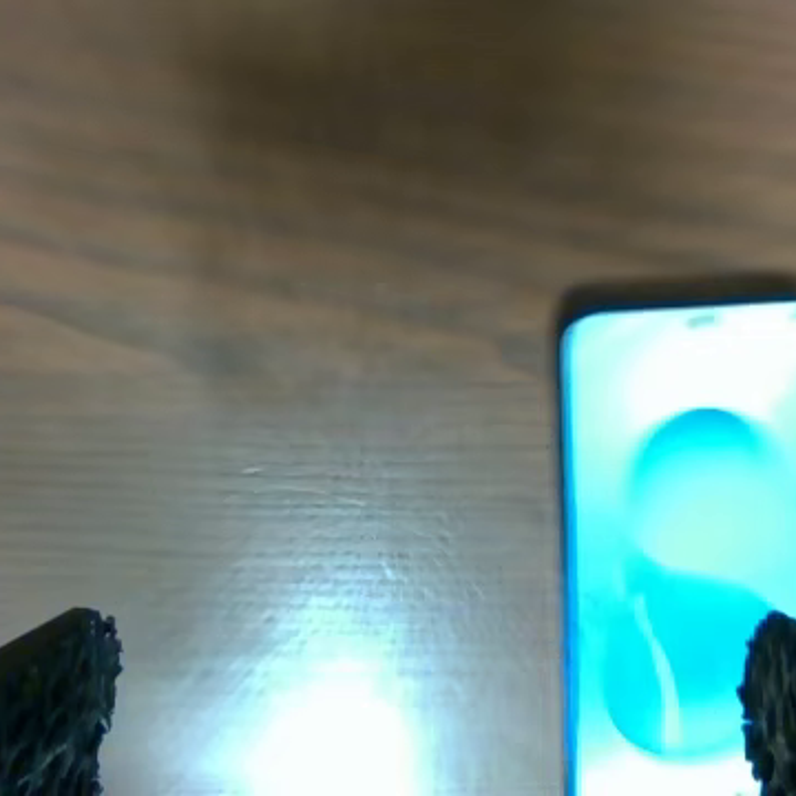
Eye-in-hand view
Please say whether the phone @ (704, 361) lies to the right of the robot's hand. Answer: Yep
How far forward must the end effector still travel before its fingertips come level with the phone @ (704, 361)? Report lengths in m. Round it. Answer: Still 0.10 m.
